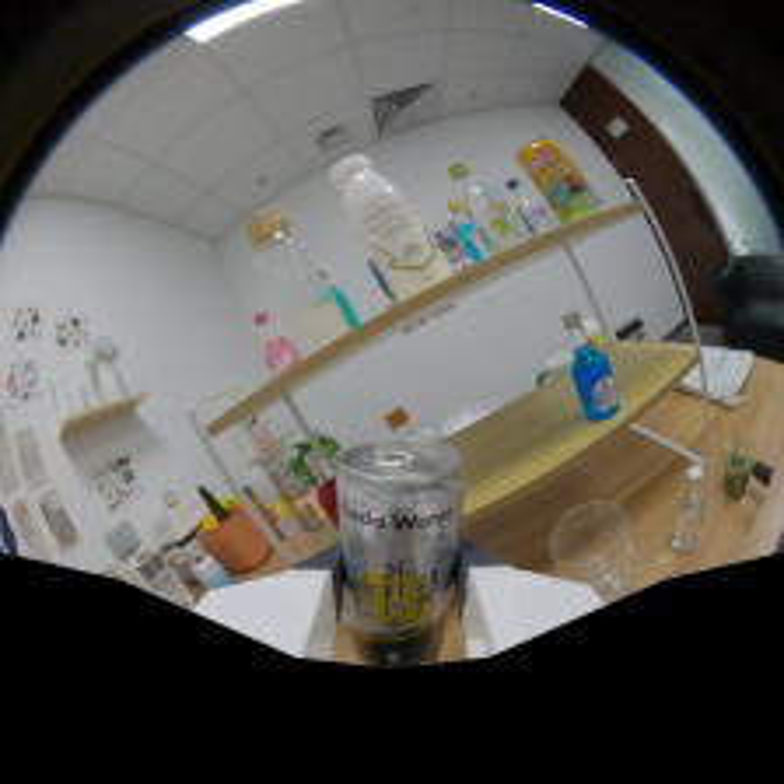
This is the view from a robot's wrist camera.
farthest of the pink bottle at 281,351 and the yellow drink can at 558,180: the pink bottle
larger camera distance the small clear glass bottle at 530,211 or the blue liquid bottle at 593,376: the small clear glass bottle
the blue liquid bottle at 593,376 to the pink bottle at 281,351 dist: 13 inches
